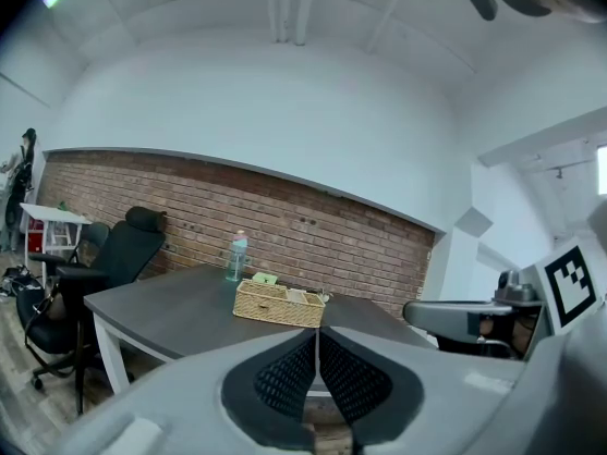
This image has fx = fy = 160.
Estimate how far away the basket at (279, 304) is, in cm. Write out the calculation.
Physical size: about 30.3 cm
Edge pixels: (235, 296), (322, 313)
Size in pixels = sqrt((322 - 235)^2 + (313 - 296)^2) = 89 px
Distance from the camera = focal length * physical size / size in pixels = 160 * 30.3 / 89 = 54.5 cm
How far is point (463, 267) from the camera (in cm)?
118.2
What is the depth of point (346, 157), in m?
1.01
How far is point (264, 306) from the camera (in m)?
0.51
